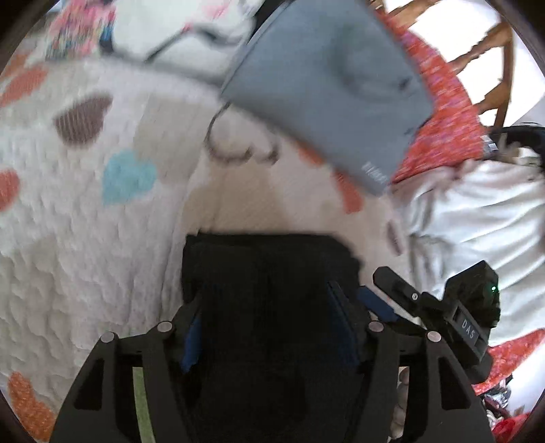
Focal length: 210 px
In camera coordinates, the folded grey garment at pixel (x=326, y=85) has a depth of 25.7 centimetres.
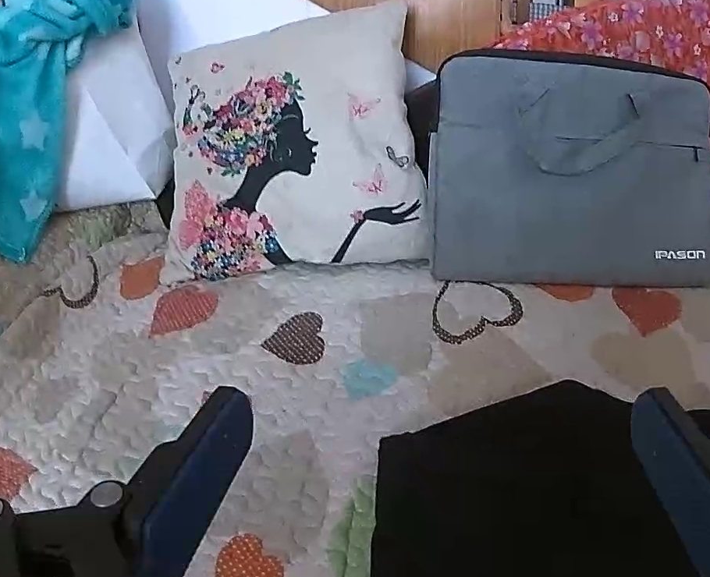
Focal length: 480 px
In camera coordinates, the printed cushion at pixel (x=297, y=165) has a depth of 57.6 centimetres.
